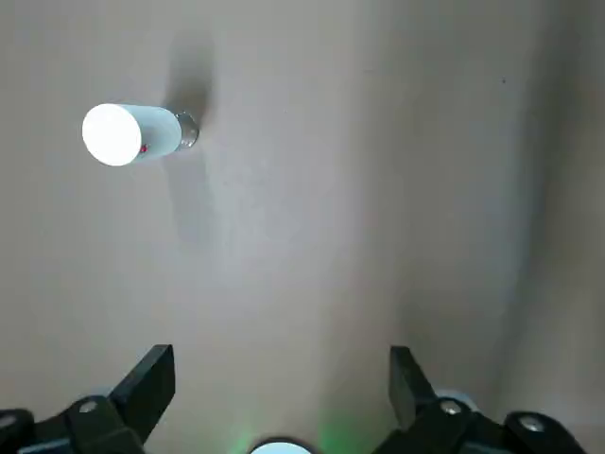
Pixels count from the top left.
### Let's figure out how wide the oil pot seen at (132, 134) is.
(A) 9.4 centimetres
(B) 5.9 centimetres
(B)

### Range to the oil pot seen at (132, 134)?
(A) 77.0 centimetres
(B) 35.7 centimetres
(B)

